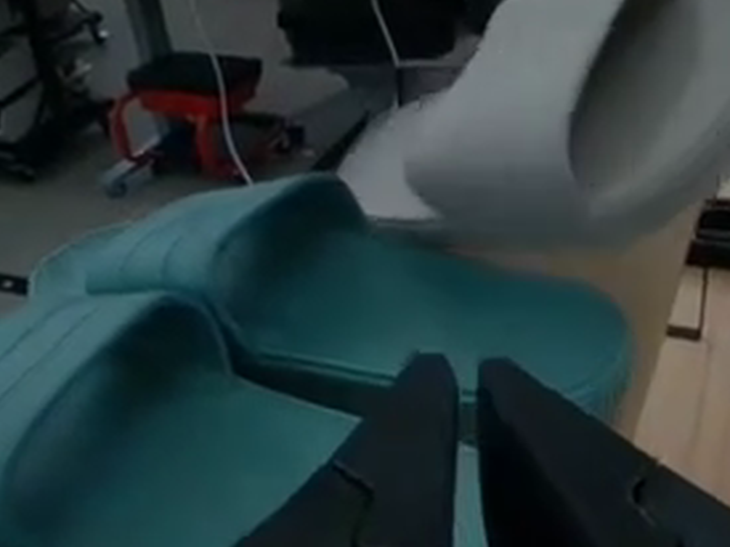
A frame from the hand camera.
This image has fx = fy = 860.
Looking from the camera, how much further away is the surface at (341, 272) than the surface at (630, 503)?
Roughly 30.0cm.
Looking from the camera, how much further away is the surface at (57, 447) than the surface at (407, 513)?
Roughly 22.6cm.
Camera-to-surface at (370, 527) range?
Roughly 6.5cm.
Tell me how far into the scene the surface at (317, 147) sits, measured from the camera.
Roughly 281.8cm.
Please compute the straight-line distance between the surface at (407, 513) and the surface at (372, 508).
Roughly 0.3cm.
